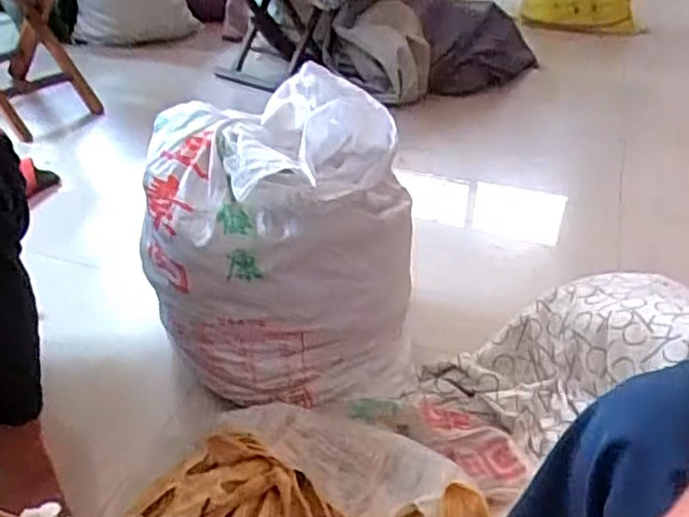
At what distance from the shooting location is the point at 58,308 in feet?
3.987

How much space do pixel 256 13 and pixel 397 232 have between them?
1498 mm

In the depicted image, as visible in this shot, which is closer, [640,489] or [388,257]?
[640,489]

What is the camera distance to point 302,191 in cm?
78.3

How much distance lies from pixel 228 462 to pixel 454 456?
26.1 cm

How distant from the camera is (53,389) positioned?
1.163 metres

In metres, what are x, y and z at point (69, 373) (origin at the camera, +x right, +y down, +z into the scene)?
(-0.445, 0.186, 1.162)

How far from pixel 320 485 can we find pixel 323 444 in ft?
0.158

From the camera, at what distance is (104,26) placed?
2385 mm

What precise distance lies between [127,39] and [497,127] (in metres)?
1.262

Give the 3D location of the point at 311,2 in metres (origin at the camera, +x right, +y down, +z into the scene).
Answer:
(-0.091, -0.699, 1.964)

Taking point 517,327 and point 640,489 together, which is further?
point 517,327

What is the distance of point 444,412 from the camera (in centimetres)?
92.5

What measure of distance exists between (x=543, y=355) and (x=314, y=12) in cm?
138.9

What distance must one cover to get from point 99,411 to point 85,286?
215 millimetres

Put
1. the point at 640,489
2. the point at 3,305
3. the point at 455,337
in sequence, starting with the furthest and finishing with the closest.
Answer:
the point at 455,337, the point at 3,305, the point at 640,489

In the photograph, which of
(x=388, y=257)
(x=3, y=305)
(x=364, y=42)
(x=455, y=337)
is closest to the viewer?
(x=3, y=305)

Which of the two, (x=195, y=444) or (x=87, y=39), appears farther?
(x=87, y=39)

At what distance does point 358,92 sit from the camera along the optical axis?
90.5cm

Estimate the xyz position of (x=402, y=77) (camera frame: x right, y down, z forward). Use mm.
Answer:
(161, -502, 1994)

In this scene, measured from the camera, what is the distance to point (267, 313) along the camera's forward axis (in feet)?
2.888

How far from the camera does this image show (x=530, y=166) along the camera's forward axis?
91.83 inches

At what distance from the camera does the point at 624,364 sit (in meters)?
0.845
